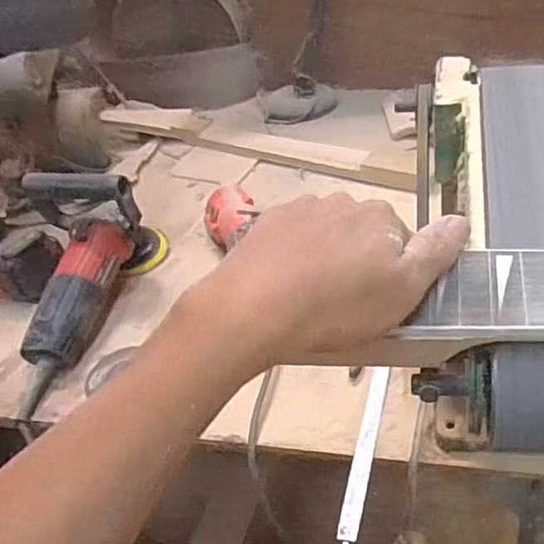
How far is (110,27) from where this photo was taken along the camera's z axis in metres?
1.36

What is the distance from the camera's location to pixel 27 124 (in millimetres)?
1023

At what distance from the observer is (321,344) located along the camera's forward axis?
262mm

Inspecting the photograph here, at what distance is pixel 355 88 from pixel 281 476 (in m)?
0.76

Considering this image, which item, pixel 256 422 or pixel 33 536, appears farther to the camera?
pixel 256 422

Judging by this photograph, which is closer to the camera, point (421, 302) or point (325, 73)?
point (421, 302)

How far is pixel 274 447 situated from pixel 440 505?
0.76m

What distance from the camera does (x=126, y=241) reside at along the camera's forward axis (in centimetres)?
82.3

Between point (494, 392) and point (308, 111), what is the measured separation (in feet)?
3.15

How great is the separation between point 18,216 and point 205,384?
36.20 inches

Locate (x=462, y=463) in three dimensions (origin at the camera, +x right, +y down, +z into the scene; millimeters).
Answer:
(179, 180, 521)

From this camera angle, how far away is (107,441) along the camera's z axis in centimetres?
24.7

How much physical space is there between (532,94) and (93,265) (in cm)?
54.0

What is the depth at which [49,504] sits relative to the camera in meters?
0.24

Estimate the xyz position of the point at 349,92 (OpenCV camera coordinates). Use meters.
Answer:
(0.162, -0.354, 1.200)

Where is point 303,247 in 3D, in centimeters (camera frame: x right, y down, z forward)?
(1.6, -1.0, 27.3)

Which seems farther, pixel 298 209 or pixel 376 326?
pixel 298 209

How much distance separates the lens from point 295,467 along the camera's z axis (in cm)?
103.7

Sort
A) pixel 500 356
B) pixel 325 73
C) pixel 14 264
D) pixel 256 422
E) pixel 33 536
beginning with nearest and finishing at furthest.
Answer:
pixel 33 536 → pixel 500 356 → pixel 256 422 → pixel 14 264 → pixel 325 73

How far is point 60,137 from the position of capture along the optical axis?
41.13 inches

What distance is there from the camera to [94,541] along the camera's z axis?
24.6 centimetres

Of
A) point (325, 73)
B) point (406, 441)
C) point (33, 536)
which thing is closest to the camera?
point (33, 536)

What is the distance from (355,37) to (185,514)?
93.2 centimetres
